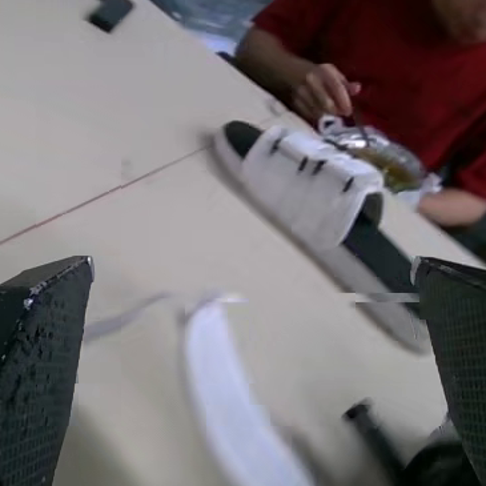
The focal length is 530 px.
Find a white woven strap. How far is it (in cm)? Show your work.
Location: (314, 188)
Opposite edges: (259, 140), (356, 219)
Apparent size = √((356 - 259)² + (219 - 140)²) = 125 px
True size ≈ 10.4 cm
Distance = focal length · true size / apparent size = 530 · 10.4 / 125 = 44.1 cm
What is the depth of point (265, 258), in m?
0.397
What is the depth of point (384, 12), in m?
0.897
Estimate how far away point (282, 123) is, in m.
0.656
